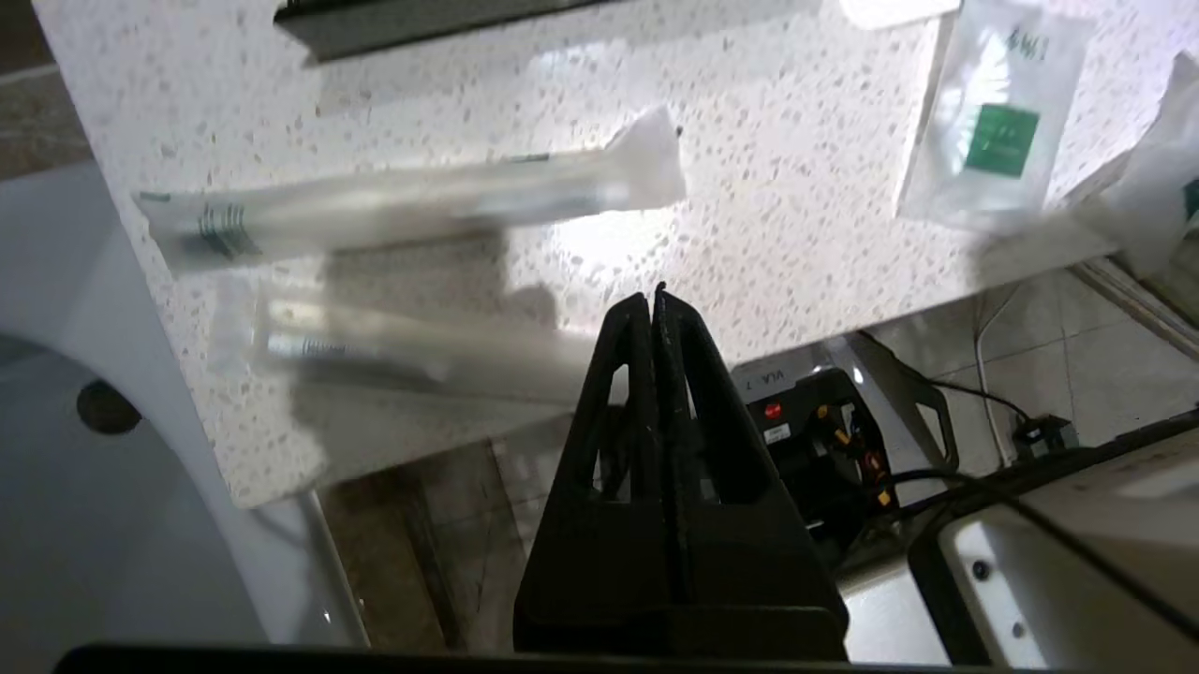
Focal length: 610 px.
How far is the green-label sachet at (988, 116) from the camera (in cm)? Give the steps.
Real size ≈ 6.3 cm
Opposite edges: (933, 100), (1061, 137)
Size in pixels = √((1061 - 933)² + (137 - 100)²) = 133 px
Distance = focal length · real size / size in pixels = 610 · 6.3 / 133 = 28.9 cm
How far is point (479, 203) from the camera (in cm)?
25.0
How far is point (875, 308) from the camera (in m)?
0.29
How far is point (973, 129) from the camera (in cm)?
26.9
